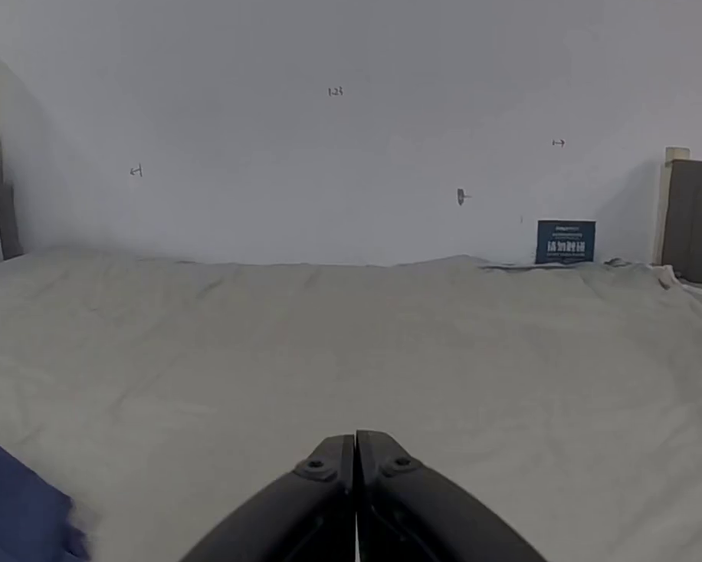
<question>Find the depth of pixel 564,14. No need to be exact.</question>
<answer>Estimated at 38 in.</answer>
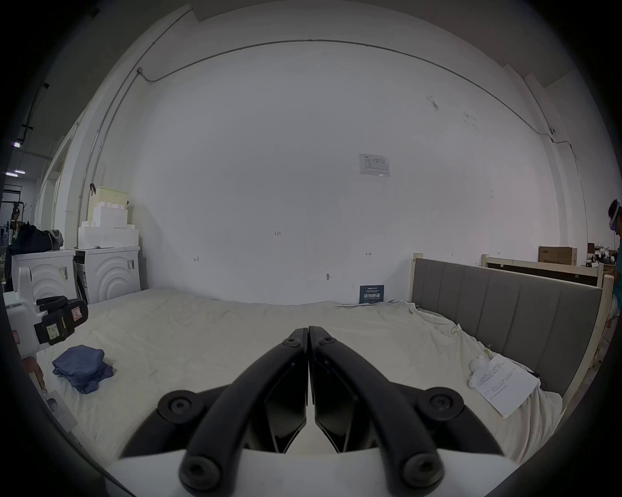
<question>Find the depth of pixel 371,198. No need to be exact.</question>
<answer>Estimated at 47 in.</answer>
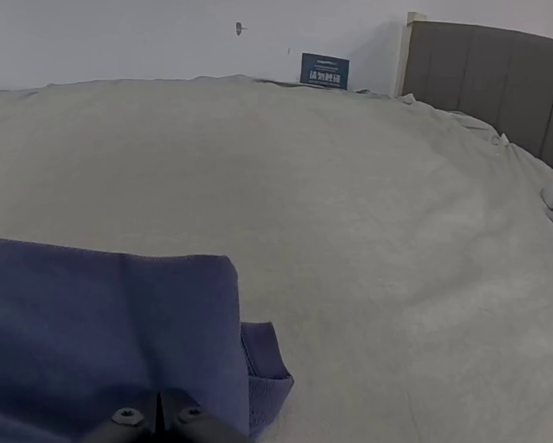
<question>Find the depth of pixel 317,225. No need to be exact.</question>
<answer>Estimated at 11 in.</answer>
